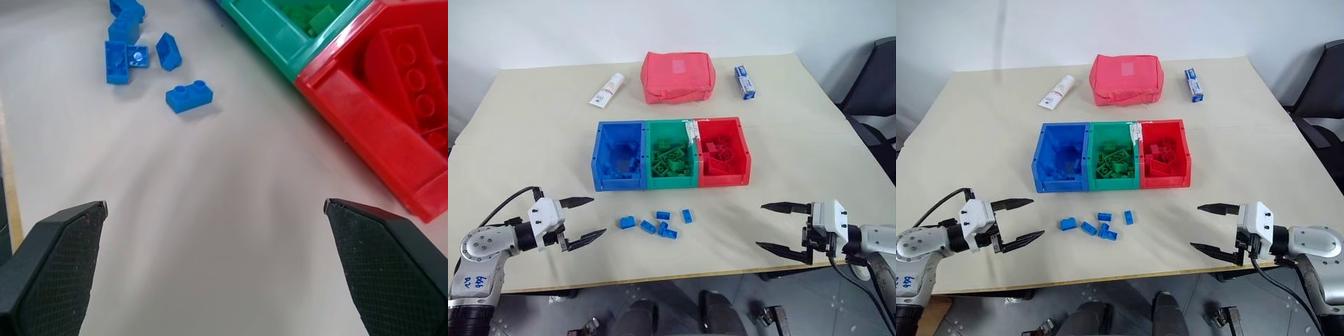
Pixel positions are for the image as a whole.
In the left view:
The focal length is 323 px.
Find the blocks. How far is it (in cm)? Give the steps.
Location: (190, 96)
Endpoints: (167, 103), (209, 88)
Size in pixels = sqrt((209 - 167)^2 + (103 - 88)^2) = 45 px
True size: about 3.3 cm
Depth = focal length * true size / size in pixels = 323 * 3.3 / 45 = 23.7 cm
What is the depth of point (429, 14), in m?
0.215
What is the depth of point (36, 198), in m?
0.174
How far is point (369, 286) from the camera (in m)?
0.079
